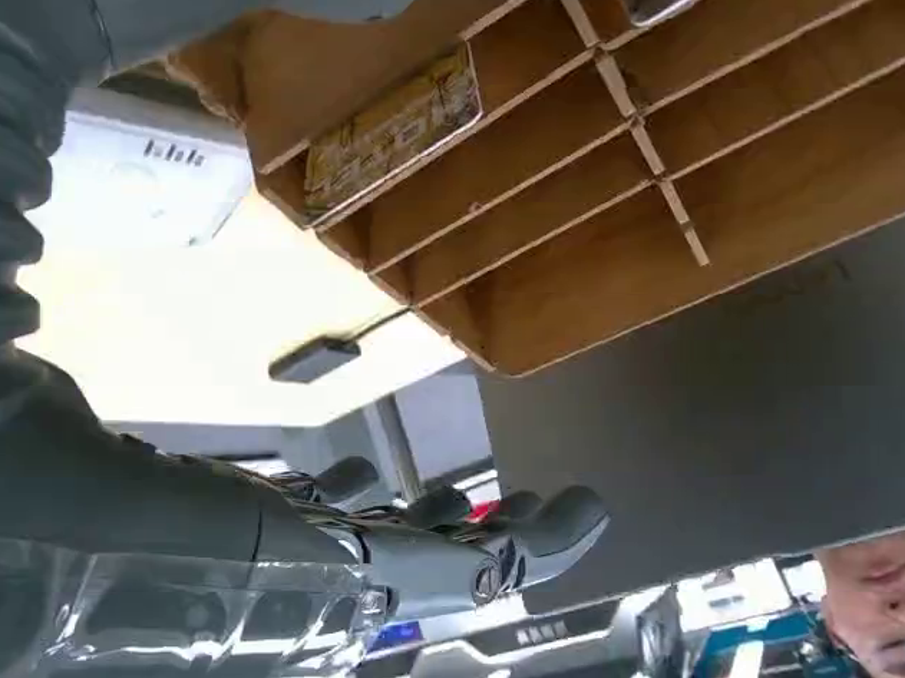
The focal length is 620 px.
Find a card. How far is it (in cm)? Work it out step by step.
Location: (395, 128)
Edge pixels: (304, 192), (477, 77)
Size in pixels = √((477 − 304)² + (192 − 77)²) = 208 px
Actual size ≈ 5.5 cm
Depth = focal length × actual size / size in pixels = 620 × 5.5 / 208 = 16.4 cm
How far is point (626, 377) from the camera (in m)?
0.339
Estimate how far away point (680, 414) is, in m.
0.318
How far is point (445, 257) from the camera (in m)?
0.241
